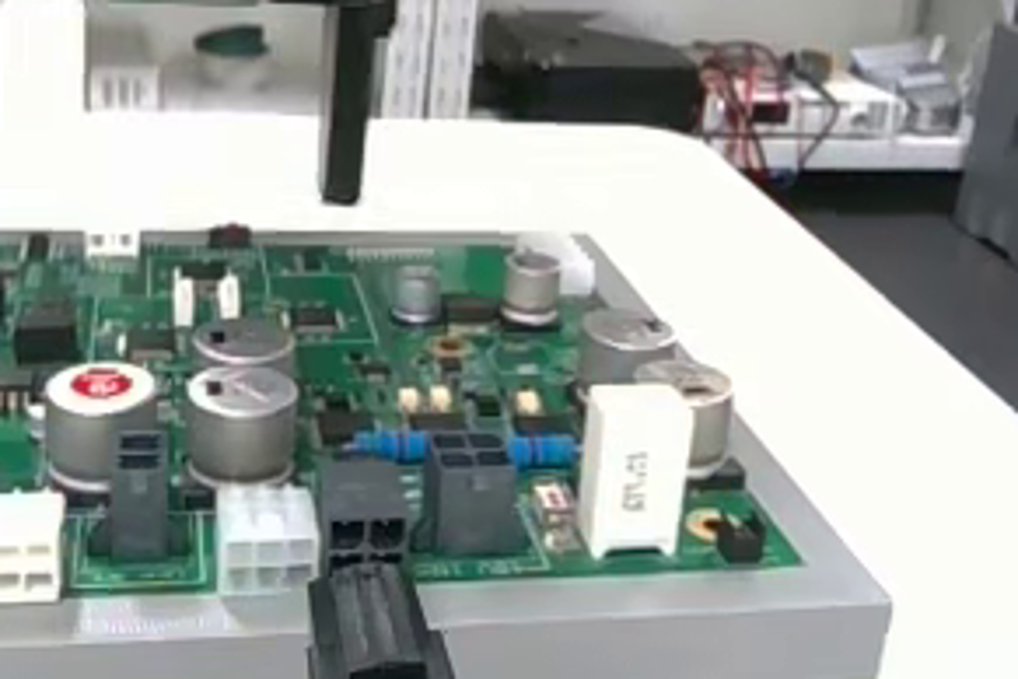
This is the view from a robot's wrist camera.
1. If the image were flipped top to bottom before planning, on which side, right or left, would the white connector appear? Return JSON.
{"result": "left"}
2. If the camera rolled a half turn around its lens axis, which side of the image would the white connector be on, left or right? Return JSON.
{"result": "right"}
